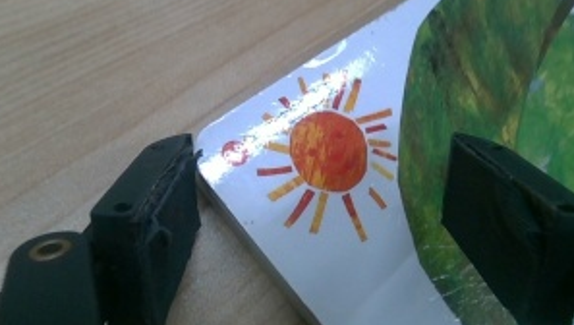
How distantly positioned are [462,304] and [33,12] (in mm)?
141

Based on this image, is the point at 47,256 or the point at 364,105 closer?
the point at 47,256

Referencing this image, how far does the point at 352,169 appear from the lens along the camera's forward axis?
11.4cm

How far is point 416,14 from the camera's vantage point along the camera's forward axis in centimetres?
14.2

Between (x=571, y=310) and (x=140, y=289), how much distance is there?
0.07 m

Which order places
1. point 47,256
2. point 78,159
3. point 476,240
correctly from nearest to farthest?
point 47,256 < point 476,240 < point 78,159

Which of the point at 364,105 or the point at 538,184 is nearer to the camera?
the point at 538,184

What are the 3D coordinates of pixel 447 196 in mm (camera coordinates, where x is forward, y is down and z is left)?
(96, 8, -36)

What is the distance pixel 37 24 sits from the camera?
0.396 ft

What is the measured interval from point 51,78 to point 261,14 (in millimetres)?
70

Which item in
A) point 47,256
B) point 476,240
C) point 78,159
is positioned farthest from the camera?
point 78,159

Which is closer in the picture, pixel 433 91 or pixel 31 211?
pixel 31 211

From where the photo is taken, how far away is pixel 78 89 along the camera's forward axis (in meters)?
0.12

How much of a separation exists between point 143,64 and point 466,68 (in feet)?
0.33

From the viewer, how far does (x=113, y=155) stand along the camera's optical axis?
0.368 feet

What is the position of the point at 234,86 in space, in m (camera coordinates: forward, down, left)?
(0.130, -0.024, 0.016)

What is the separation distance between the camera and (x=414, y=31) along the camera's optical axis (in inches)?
5.40

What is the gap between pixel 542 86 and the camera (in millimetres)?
141

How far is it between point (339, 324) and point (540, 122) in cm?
8.8

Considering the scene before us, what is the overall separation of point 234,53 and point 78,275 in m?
0.09

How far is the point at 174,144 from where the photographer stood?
90 mm

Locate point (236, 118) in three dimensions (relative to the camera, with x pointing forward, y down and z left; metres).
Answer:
(0.118, -0.012, 0.014)

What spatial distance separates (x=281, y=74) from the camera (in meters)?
0.14
